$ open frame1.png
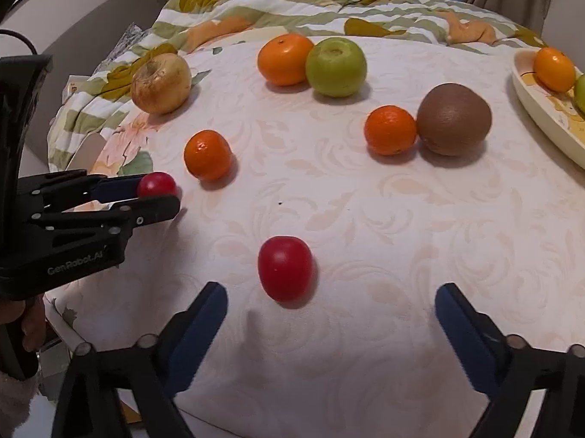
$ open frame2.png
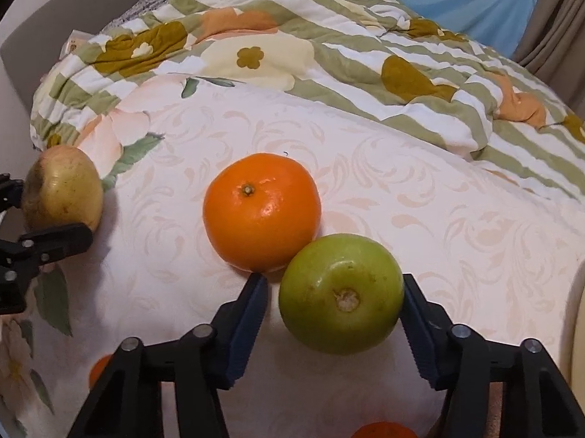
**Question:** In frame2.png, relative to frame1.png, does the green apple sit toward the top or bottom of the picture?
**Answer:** bottom

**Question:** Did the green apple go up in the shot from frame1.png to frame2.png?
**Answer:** no

